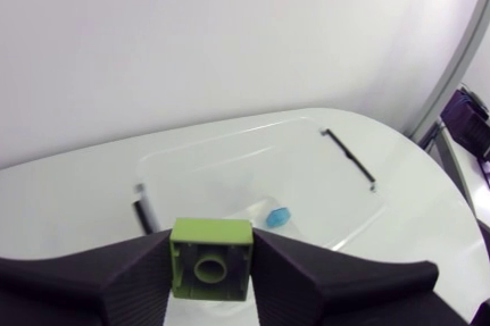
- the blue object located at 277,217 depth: 41.9 centimetres
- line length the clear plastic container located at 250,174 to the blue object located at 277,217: 12.1 centimetres
